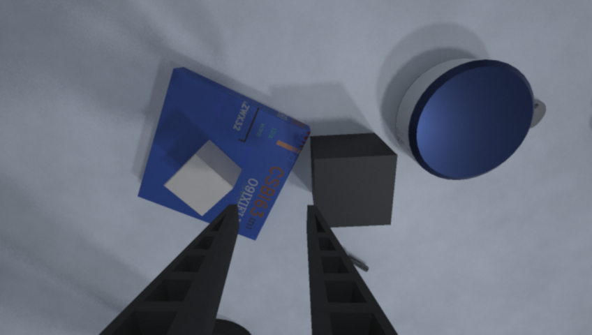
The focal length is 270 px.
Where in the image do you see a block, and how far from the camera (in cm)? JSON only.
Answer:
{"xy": [204, 178], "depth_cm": 17.8}

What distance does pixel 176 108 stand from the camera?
19.4 cm

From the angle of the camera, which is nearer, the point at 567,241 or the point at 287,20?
the point at 287,20

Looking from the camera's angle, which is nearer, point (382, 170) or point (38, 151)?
point (382, 170)

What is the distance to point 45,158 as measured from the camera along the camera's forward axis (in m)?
0.23

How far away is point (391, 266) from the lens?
27.6cm

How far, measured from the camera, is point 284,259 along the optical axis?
0.27 metres

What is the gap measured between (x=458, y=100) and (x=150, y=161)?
0.23 metres

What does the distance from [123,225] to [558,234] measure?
419 mm

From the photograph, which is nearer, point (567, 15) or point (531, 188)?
point (567, 15)

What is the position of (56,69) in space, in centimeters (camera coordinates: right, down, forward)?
(-18.0, -7.4, 20.2)

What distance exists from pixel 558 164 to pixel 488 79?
132mm

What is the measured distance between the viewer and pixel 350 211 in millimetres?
188

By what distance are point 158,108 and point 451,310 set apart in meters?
0.36

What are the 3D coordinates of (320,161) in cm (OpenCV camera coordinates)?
(1.6, -0.4, 17.4)

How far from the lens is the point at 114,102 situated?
212mm

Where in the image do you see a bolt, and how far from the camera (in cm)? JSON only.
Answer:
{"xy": [358, 263], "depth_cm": 26.6}

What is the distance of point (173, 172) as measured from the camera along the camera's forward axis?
0.21 meters

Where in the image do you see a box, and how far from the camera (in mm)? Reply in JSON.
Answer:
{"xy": [235, 134], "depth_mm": 201}

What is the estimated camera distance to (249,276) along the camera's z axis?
0.28m

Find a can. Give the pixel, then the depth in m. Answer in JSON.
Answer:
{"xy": [465, 117], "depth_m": 0.182}
